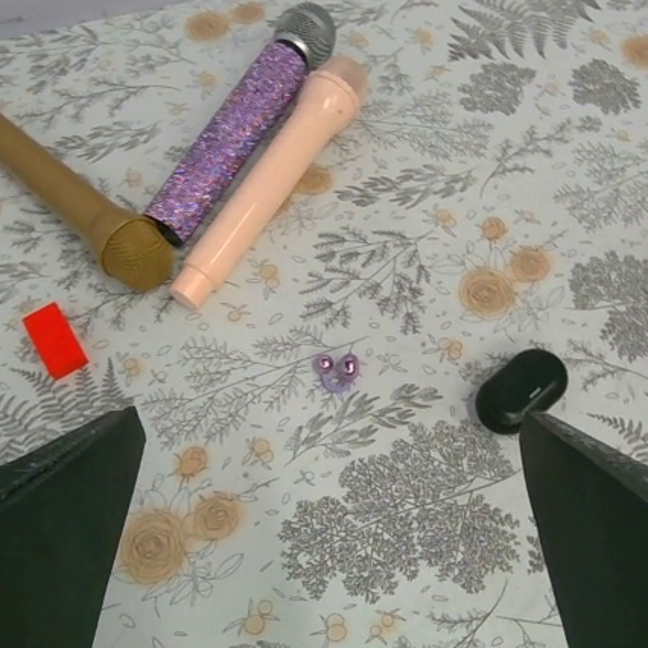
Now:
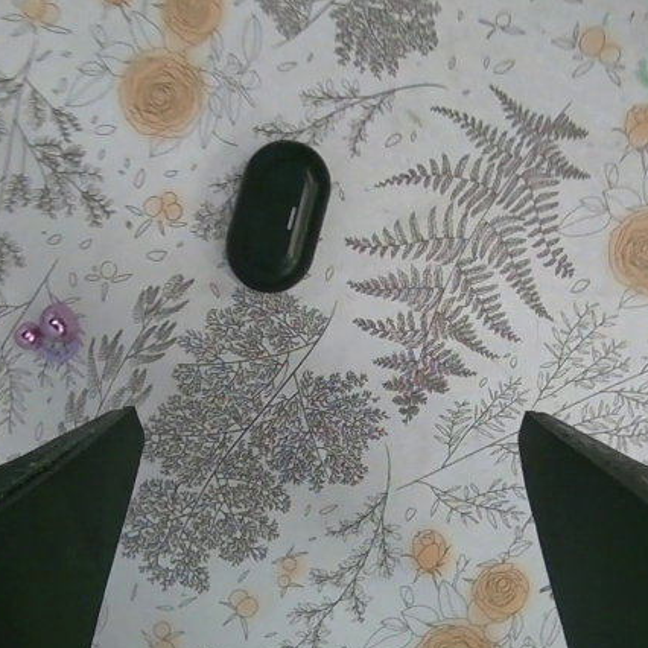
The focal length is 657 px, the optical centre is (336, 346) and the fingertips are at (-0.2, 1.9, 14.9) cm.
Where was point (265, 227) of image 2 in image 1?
[516, 387]
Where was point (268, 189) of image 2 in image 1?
[530, 370]
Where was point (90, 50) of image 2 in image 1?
[460, 250]
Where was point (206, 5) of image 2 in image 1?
[538, 267]
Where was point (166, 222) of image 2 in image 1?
[446, 357]
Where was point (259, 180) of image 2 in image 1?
[527, 363]
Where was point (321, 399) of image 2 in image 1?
[480, 519]
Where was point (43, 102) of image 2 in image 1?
[417, 258]
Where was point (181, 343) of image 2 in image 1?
[411, 427]
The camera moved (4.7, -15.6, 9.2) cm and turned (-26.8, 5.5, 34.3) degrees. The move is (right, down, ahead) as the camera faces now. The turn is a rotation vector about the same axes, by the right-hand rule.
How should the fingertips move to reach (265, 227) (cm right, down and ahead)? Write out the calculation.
Match in image 1: (516, 387)
Lens distortion: small
With the camera's turn undone = (516, 387) rotated by (26.8, -5.5, -34.3) degrees = (364, -20)
Shift in y = -20 - 227 = -247 px
Pixels from centre = -20 - 346 = -366 px
Depth = (focal length × move down - pixels from centre × move ahead) / shift = (657 × (-15.6) - (-366) × 9.2) / (-247) = (-10249.2 - (-3367.2)) / (-247) = -6882 / (-247) = 27.9 cm
Right of the camera = (x - centre x) × depth / focal length = (265 - 336) × 27.9 / 657 = -3.0 cm
Down from the camera = (y - centre y) × depth / focal length = (227 - 346) × 27.9 / 657 = -5.1 cm
Offset = (right, down, depth) - fingertips = (-3.0, -5.1, 27.9) - (-0.2, 1.9, 14.9) = (-2.8, -7.0, 13.0) cm
Between the fingers? no
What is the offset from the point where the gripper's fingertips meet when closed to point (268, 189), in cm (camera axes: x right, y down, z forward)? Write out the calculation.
Match in image 1: (530, 370)
Lens distortion: small
With the camera's turn undone = (530, 370) rotated by (26.8, -5.5, -34.3) degrees = (367, -48)
Shift in y = -48 - 189 = -237 px
Pixels from centre = -48 - 346 = -394 px
Depth = (focal length × move down - pixels from centre × move ahead) / shift = (657 × (-15.6) - (-394) × 9.2) / (-237) = (-10249.2 - (-3624.8)) / (-237) = -6624.4 / (-237) = 28.0 cm
Right of the camera = (x - centre x) × depth / focal length = (268 - 336) × 28.0 / 657 = -2.9 cm
Down from the camera = (y - centre y) × depth / focal length = (189 - 346) × 28.0 / 657 = -6.7 cm
Offset = (right, down, depth) - fingertips = (-2.9, -6.7, 28.0) - (-0.2, 1.9, 14.9) = (-2.7, -8.6, 13.1) cm
Between the fingers? no
